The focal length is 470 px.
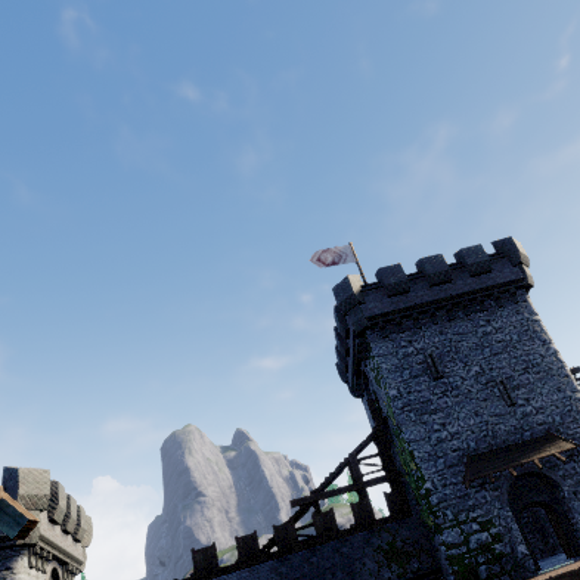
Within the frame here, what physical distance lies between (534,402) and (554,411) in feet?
3.36

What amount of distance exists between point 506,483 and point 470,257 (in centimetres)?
1275

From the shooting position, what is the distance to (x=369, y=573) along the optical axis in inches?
804

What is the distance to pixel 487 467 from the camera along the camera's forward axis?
2035 centimetres

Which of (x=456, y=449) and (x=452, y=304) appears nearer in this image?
(x=456, y=449)

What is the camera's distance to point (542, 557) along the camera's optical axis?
24687 millimetres

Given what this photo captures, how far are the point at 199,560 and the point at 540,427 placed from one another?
18043 mm

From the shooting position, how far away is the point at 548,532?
2500cm

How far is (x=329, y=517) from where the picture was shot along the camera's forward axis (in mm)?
22882

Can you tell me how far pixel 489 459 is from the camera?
20718mm

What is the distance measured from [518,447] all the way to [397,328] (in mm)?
8826

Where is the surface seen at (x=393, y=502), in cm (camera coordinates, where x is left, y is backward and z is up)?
(-550, -2316, -1130)

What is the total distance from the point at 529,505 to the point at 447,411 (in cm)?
592

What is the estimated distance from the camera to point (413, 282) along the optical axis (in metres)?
26.7

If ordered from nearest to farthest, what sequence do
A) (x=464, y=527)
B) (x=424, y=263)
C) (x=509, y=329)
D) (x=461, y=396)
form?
1. (x=464, y=527)
2. (x=461, y=396)
3. (x=509, y=329)
4. (x=424, y=263)

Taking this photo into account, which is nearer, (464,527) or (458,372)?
(464,527)

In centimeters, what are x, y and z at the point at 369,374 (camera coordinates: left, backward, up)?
(-492, -2757, -520)

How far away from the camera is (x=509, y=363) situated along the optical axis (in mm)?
23718

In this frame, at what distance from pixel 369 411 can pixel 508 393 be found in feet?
31.6

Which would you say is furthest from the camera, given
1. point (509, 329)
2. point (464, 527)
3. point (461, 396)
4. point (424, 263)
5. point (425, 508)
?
point (424, 263)

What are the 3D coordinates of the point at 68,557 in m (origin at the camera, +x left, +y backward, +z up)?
(11.83, -25.81, -14.68)

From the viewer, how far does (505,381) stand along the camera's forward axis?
23.0 m

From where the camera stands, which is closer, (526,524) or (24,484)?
(24,484)
